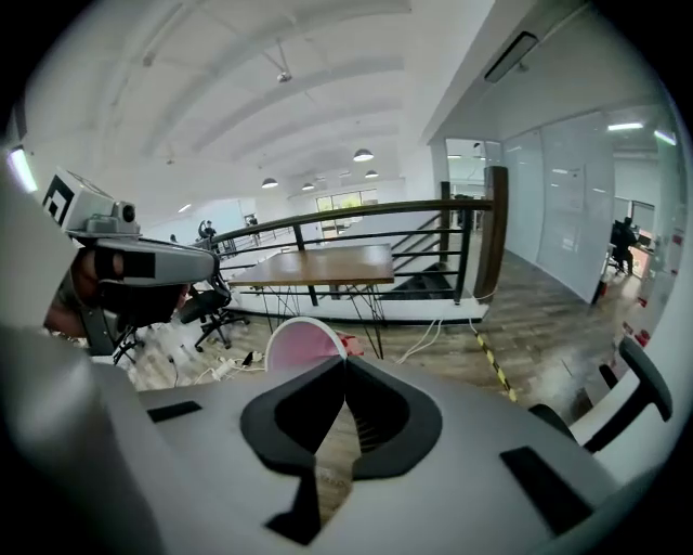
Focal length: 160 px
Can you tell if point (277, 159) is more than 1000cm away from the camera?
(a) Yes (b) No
b
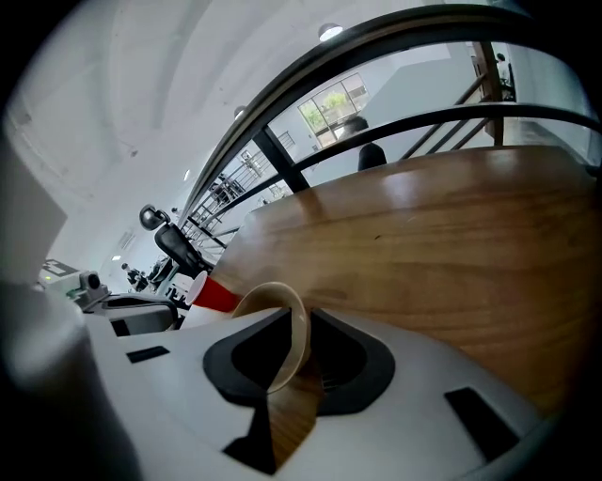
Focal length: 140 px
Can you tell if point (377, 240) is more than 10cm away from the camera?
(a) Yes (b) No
a
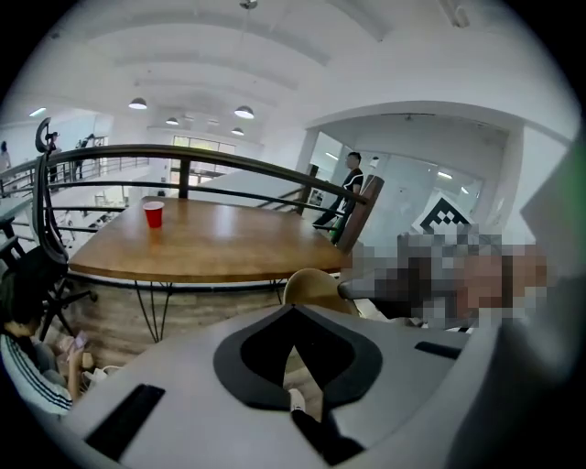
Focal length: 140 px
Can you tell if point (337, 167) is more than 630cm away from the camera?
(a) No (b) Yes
a
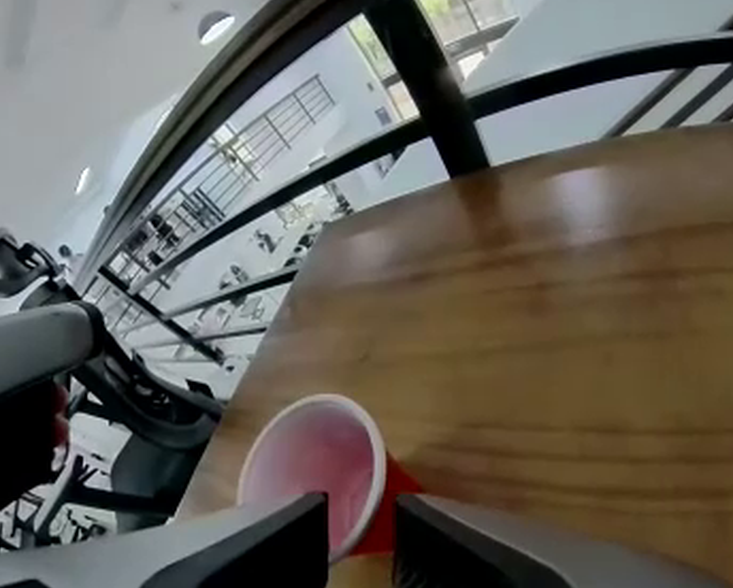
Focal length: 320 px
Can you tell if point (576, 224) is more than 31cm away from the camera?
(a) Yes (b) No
b
